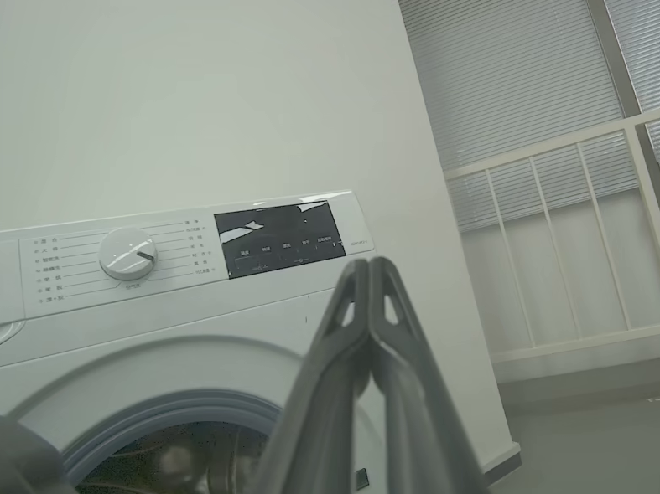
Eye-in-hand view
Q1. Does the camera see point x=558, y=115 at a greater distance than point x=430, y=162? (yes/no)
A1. Yes

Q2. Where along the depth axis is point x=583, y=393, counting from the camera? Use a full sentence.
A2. The depth of point x=583, y=393 is 156cm.

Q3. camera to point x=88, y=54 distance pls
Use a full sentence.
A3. The range from the camera to point x=88, y=54 is 96cm.

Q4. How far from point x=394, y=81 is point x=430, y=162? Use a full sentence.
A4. Point x=430, y=162 and point x=394, y=81 are 30cm apart.

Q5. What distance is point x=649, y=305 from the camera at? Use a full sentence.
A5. Point x=649, y=305 has a depth from the camera of 158cm.

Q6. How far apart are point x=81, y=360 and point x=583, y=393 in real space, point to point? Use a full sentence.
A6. In the real scene, point x=81, y=360 and point x=583, y=393 are separated by 177cm, point to point.

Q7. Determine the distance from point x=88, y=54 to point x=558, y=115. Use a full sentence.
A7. Point x=88, y=54 and point x=558, y=115 sit about 171cm from each other.

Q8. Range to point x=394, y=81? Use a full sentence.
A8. From the viewpoint of this photo, point x=394, y=81 is 136cm away.

